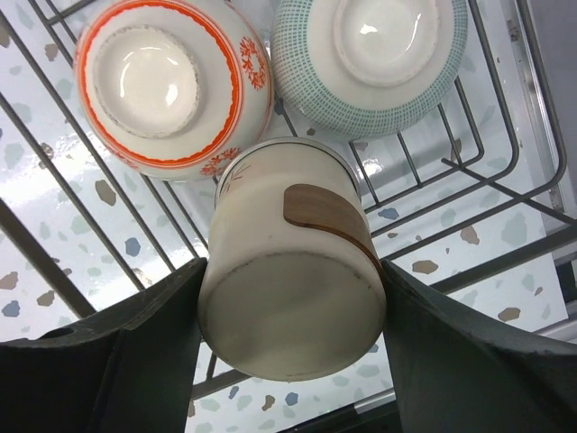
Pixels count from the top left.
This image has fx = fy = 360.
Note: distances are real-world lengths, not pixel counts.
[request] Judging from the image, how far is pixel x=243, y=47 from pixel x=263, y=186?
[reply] 9.1 centimeters
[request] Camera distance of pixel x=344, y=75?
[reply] 17.3 centimeters
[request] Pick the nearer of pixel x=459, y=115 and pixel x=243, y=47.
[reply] Pixel x=243, y=47
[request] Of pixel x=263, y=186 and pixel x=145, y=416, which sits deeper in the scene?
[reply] Pixel x=263, y=186
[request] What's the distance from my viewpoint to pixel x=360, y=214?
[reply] 13.8 centimeters
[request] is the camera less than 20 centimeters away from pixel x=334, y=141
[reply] No
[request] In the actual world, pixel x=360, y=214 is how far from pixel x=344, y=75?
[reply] 7.7 centimeters
